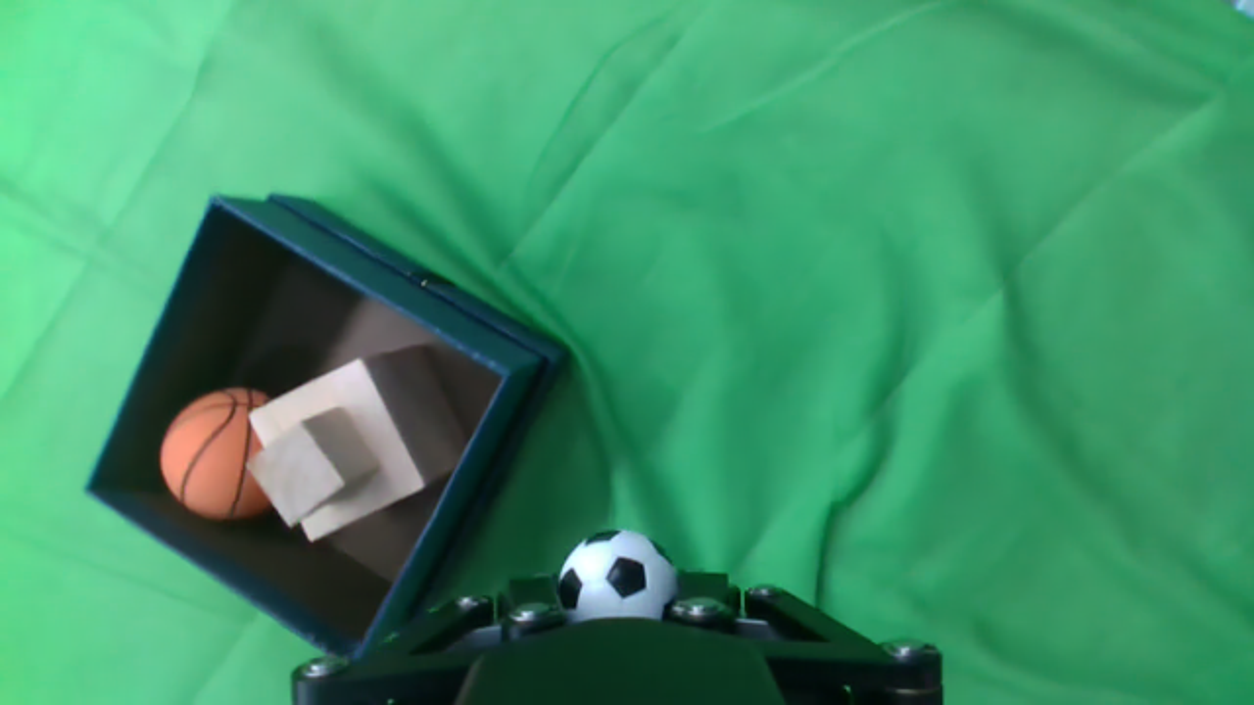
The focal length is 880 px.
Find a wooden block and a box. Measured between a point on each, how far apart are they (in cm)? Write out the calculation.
Wooden block: pixel (385, 388), depth ≈ 37.5 cm
Box: pixel (298, 296), depth ≈ 43.7 cm
Offset in the image plane ≈ 7.3 cm
Depth offset = 43.7 - 37.5 = 6.2 cm
Straight-line distance = sqrt(offset in the image plane^2 + depth offset^2) = sqrt(7.3^2 + 6.2^2) = 9.6 cm
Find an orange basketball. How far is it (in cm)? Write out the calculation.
Pixel: (210, 443)
Opposite edges: (213, 392), (216, 518)
Size in pixels = sqrt((216 - 213)^2 + (518 - 392)^2) = 126 px
True size ≈ 5.6 cm
Depth = focal length * true size / size in pixels = 880 * 5.6 / 126 = 39.1 cm
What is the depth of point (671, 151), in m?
0.405
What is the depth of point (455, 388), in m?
0.428
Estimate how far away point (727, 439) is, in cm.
41.2
